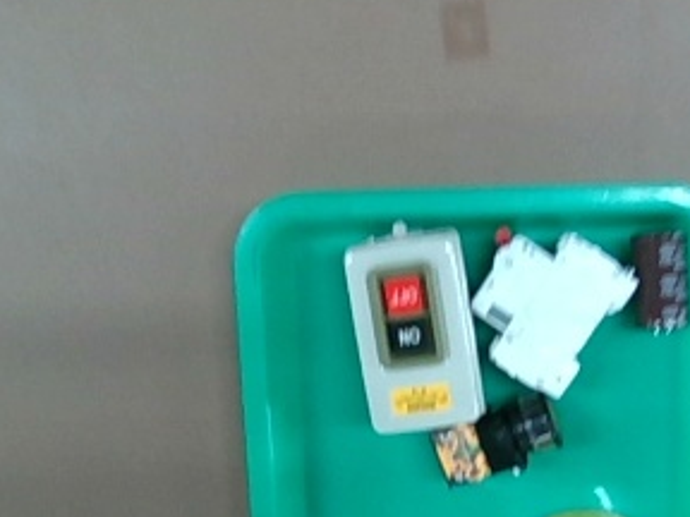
The camera depth at the spot at (398, 89) is 50.5 cm.
The spot at (94, 262) sits 53.9 cm from the camera.
In this image, the depth of the spot at (410, 484) is roughly 52.2 cm.
The depth of the spot at (564, 290) is 46.7 cm.
The picture puts the spot at (559, 403) at a depth of 50.4 cm.
